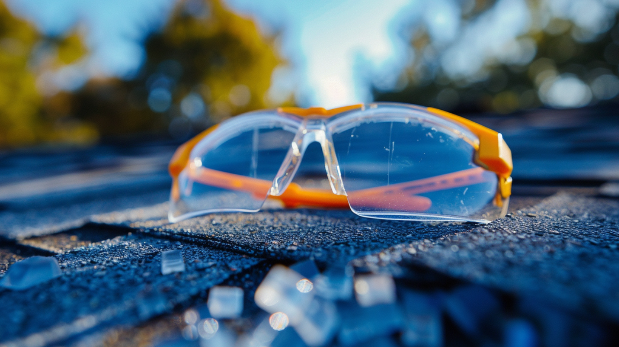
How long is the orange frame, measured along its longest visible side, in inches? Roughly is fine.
6 inches
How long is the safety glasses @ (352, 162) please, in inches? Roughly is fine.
6 inches
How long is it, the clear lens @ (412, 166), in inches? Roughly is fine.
3 inches
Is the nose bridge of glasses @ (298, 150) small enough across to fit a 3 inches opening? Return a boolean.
True
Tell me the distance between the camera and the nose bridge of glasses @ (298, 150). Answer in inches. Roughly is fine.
7 inches
